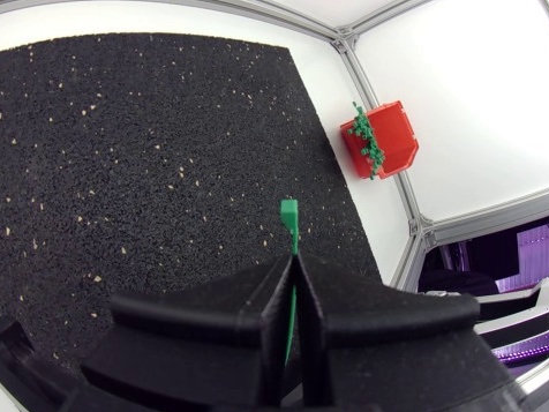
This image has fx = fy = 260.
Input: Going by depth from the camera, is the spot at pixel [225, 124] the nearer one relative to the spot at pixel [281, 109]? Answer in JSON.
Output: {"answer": true}
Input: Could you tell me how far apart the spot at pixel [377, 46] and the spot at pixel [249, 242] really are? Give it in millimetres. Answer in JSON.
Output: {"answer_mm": 750}
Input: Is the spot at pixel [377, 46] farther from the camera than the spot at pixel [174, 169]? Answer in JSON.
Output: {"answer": true}
